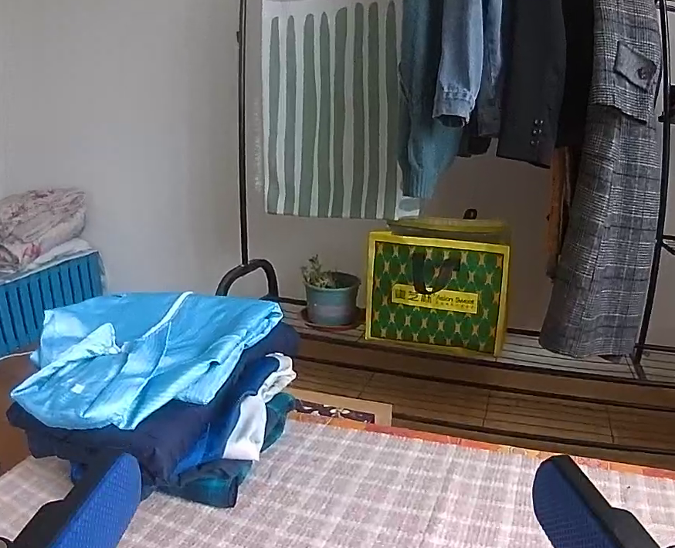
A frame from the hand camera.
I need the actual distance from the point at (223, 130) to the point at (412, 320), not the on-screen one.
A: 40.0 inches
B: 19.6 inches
A
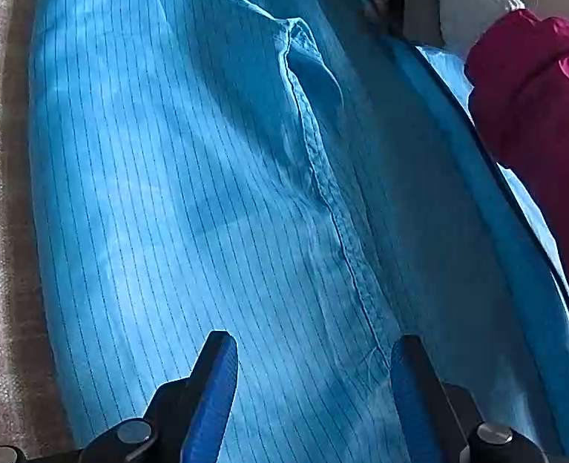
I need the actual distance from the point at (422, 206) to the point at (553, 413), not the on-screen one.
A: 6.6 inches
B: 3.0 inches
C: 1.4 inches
A
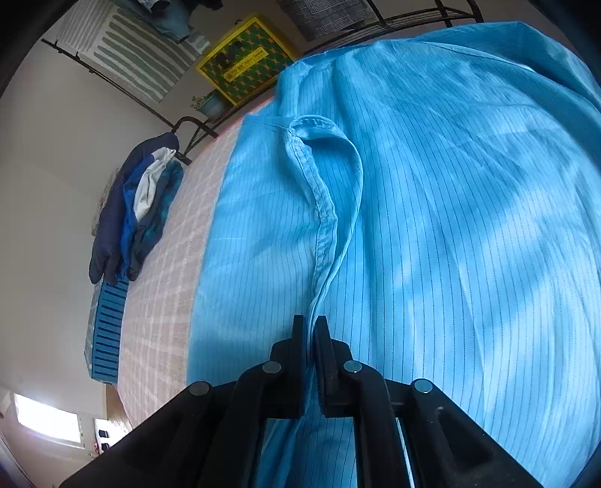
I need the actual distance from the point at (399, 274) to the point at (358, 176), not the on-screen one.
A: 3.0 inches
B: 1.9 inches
A
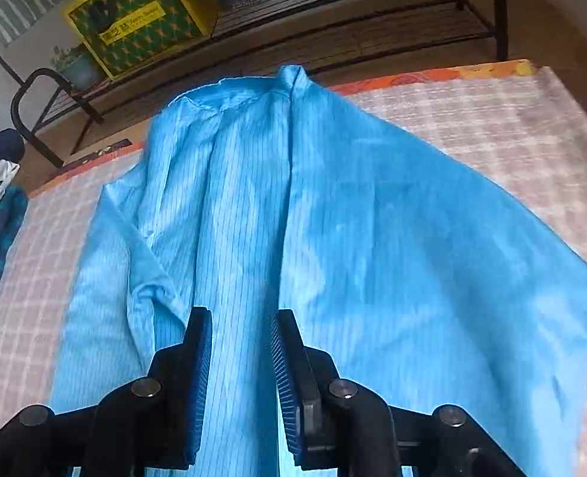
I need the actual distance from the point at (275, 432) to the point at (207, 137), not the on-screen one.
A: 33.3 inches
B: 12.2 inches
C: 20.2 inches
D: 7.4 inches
B
